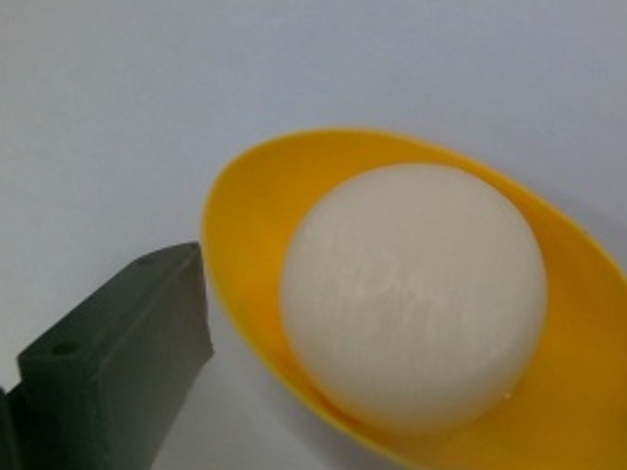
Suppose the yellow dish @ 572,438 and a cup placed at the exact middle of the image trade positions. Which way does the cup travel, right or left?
right
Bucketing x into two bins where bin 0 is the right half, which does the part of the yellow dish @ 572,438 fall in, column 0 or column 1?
column 0
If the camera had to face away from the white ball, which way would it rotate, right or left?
left
